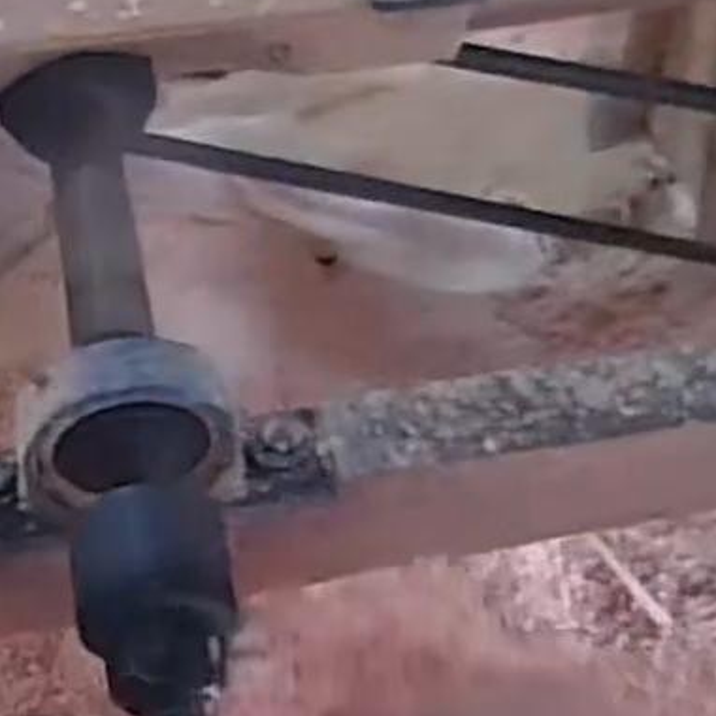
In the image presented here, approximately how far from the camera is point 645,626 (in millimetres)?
1173

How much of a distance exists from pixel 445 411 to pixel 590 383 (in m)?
0.071

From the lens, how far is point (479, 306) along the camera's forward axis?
148.6 cm

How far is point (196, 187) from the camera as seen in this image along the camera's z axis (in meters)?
1.226

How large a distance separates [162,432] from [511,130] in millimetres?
1169

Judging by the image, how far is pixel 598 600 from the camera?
3.909 feet

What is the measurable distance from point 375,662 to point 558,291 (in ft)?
3.361

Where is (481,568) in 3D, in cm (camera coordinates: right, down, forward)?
(11.1, 19.1, 114.9)

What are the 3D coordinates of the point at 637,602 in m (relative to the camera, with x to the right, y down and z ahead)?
(0.258, 0.228, 1.193)

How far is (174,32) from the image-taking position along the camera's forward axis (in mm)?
611

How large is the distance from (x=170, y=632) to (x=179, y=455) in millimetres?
81

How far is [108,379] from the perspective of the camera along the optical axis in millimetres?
503

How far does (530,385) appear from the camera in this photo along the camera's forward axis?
609 millimetres

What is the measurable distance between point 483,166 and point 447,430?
1083mm

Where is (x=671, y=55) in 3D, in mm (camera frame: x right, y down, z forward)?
(346, -336, 1476)

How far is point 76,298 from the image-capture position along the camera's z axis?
58.2cm

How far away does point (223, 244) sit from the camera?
47.97 inches
